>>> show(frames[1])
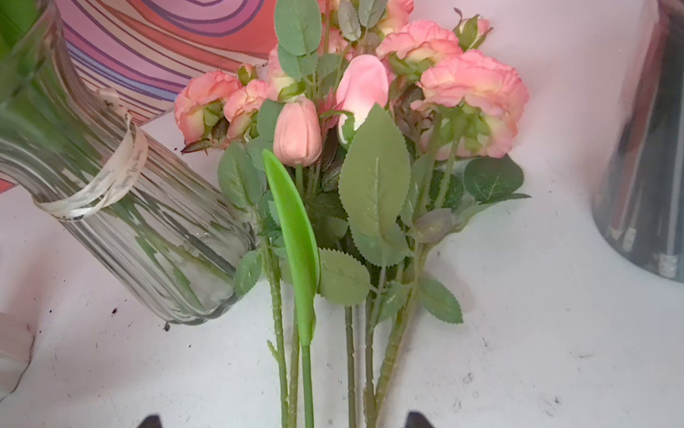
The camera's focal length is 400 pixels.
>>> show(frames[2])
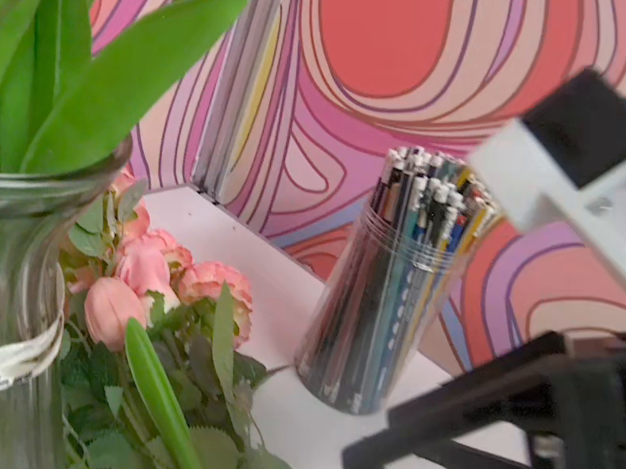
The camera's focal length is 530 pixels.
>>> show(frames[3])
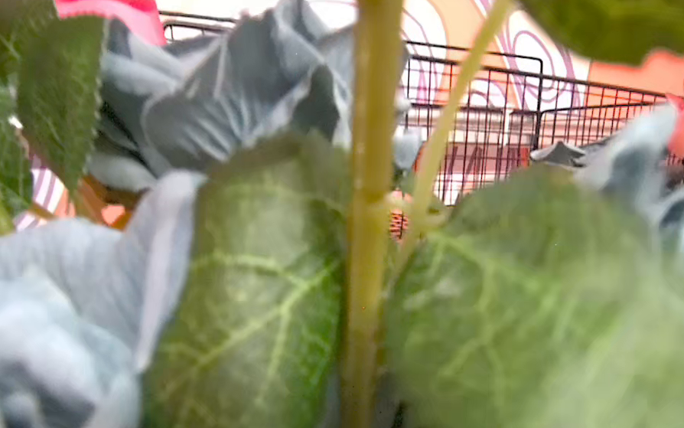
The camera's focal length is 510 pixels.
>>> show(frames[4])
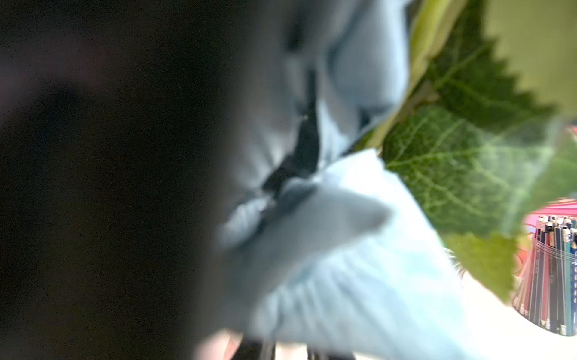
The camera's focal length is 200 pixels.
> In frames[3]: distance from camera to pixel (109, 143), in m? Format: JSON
{"result_m": 0.112}
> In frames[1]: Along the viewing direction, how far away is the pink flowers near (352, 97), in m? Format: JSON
{"result_m": 0.287}
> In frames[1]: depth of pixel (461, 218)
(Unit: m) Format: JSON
{"result_m": 0.279}
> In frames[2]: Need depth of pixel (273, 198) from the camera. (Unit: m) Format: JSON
{"result_m": 0.715}
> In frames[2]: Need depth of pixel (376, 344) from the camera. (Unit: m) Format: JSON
{"result_m": 0.418}
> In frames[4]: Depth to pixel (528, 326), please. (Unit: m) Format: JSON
{"result_m": 0.372}
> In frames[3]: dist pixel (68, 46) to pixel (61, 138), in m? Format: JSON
{"result_m": 0.016}
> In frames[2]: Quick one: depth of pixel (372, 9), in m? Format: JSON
{"result_m": 0.607}
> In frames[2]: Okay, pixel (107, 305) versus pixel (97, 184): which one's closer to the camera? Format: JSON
{"result": "pixel (97, 184)"}
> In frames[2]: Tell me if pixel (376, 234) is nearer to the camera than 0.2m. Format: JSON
{"result": false}
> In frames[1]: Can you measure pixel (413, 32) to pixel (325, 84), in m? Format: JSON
{"result_m": 0.076}
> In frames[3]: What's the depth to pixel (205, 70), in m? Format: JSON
{"result_m": 0.100}
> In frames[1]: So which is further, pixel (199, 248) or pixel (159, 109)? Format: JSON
{"result": "pixel (159, 109)"}
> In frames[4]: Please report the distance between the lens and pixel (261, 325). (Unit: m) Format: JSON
{"result_m": 0.075}
